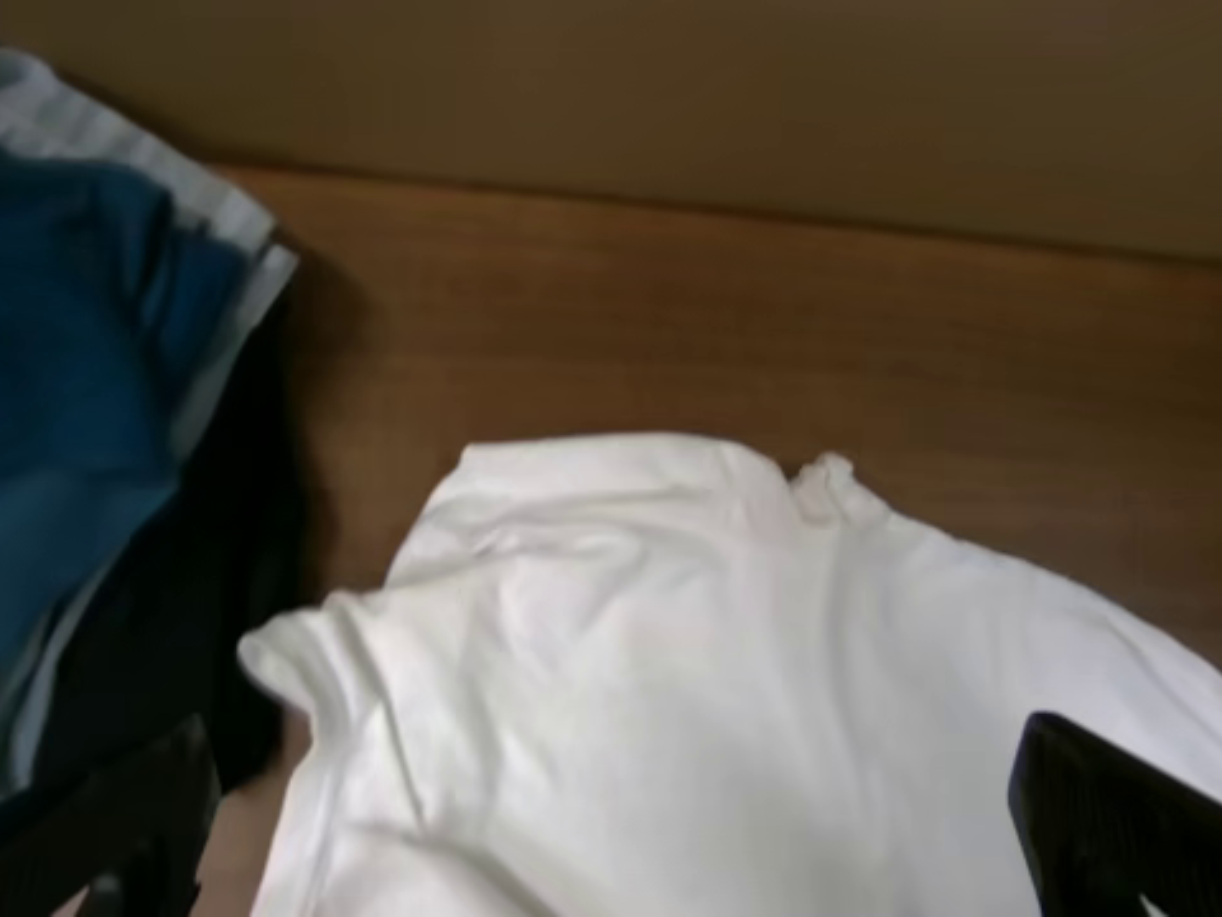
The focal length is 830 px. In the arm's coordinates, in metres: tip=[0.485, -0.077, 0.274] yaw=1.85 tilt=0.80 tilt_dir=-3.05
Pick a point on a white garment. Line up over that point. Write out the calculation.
White garment: at (673, 696)
Where the gripper would land: (490, 744)
Offset right in the image ≈ 0.082 m
Offset up in the image ≈ 0.022 m
Image right, in the arm's axes = (cos(yaw), sin(yaw)) = (cos(1.85), sin(1.85)) = (-0.276, 0.961)
Image up, in the arm's axes = (-sin(yaw), cos(yaw)) = (-0.961, -0.276)
Move = offset right · image right + offset up · image up = 0.082 · (-0.276, 0.961) + 0.022 · (-0.961, -0.276) = (-0.044, 0.073) m
Goal = tip + move = (0.485, -0.077) + (-0.044, 0.073) = (0.441, -0.004) m
Distance to move = √((-0.044)² + 0.073²) = 0.085 m
Lined up before moving (within 0.02 m)? 0.085 ≥ 0.02, so no
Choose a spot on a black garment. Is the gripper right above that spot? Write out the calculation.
Black garment: at (202, 582)
Where the gripper would land: (490, 744)
Offset right in the image ≈ -0.117 m
Offset up in the image ≈ 0.059 m
Image right, in the arm's axes = (cos(yaw), sin(yaw)) = (cos(1.85), sin(1.85)) = (-0.276, 0.961)
Image up, in the arm's axes = (-sin(yaw), cos(yaw)) = (-0.961, -0.276)
Move = offset right · image right + offset up · image up = -0.117 · (-0.276, 0.961) + 0.059 · (-0.961, -0.276) = (-0.024, -0.129) m
Goal = tip + move = (0.485, -0.077) + (-0.024, -0.129) = (0.461, -0.206) m
Distance to move = √((-0.024)² + (-0.129)²) = 0.131 m
Lined up (within 0.02 m)? 0.131 ≥ 0.02, so no
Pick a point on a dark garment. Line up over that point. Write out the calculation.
Dark garment: at (16, 301)
Where the gripper would land: (490, 744)
Offset right in the image ≈ -0.173 m
Offset up in the image ≈ 0.138 m
Image right, in the arm's axes = (cos(yaw), sin(yaw)) = (cos(1.85), sin(1.85)) = (-0.276, 0.961)
Image up, in the arm's axes = (-sin(yaw), cos(yaw)) = (-0.961, -0.276)
Move = offset right · image right + offset up · image up = -0.173 · (-0.276, 0.961) + 0.138 · (-0.961, -0.276) = (-0.085, -0.204) m
Goal = tip + move = (0.485, -0.077) + (-0.085, -0.204) = (0.400, -0.281) m
Distance to move = √((-0.085)² + (-0.204)²) = 0.221 m
Lined up before moving (within 0.02 m)? 0.221 ≥ 0.02, so no
